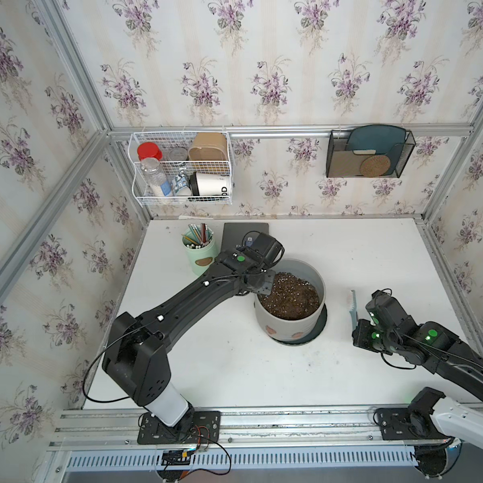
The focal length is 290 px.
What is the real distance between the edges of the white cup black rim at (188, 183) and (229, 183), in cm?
12.5
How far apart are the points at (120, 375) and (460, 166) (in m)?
1.190
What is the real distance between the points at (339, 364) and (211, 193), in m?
0.658
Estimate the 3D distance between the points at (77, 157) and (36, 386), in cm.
60.0
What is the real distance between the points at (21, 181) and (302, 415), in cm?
88.2
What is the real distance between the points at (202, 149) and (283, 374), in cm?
71.5
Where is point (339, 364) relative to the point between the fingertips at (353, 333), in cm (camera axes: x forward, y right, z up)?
5.1, -2.8, -10.7
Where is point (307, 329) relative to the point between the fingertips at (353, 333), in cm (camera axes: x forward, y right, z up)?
1.9, -12.5, 0.4
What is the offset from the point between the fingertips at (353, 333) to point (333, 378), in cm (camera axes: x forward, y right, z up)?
3.5, -4.8, -13.9
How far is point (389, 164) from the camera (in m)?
0.984
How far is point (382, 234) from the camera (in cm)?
118.4
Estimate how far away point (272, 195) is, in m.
1.201
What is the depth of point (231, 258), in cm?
58.4
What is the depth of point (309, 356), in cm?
86.9
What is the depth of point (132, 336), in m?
0.476
